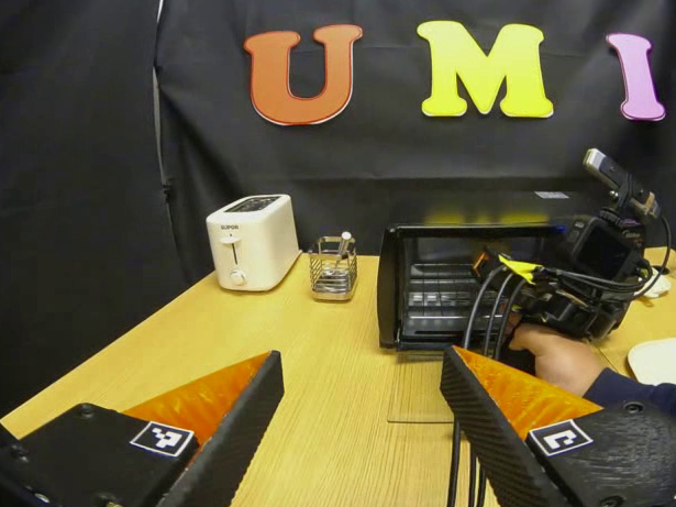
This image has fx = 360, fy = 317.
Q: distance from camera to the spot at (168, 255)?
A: It's 98.9 cm away.
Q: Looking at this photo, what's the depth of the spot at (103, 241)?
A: The depth is 76.9 cm.
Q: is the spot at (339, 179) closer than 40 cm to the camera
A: No
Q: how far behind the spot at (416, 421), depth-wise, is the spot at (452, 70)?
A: Depth difference is 40.4 cm.
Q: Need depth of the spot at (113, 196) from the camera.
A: I'd estimate 77.7 cm.
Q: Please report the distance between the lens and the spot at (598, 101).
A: It's 65.2 cm away.
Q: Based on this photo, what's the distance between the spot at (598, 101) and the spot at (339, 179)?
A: Around 75.6 cm, point to point.
